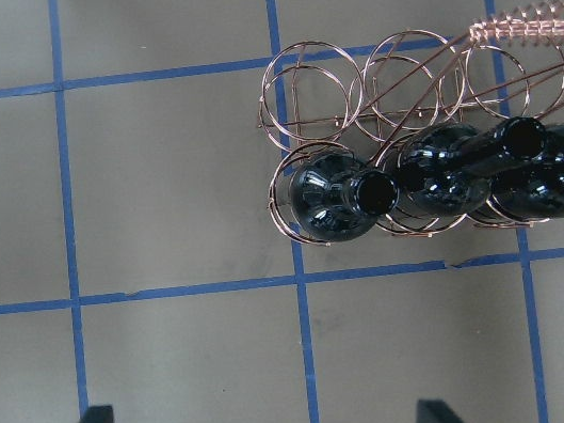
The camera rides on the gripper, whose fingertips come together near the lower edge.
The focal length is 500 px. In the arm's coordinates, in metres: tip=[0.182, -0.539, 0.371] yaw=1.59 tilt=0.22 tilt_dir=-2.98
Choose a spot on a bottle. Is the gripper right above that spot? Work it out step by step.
Bottle: at (444, 169)
Where the gripper would land: (250, 320)
Error right in the image ≈ 0.139 m
Error up in the image ≈ 0.117 m
Image right, in the arm's axes = (cos(yaw), sin(yaw)) = (cos(1.59), sin(1.59)) = (-0.019, 1.000)
Image up, in the arm's axes = (-sin(yaw), cos(yaw)) = (-1.000, -0.019)
Move = error right * image right + error up * image up = 0.139 * (-0.019, 1.000) + 0.117 * (-1.000, -0.019) = (-0.120, 0.137) m
Target = tip + move = (0.182, -0.539) + (-0.120, 0.137) = (0.062, -0.402) m
Distance to move = sqrt((-0.120)^2 + 0.137^2) = 0.182 m
Lined up (within 0.02 m)? 0.182 >= 0.02, so no
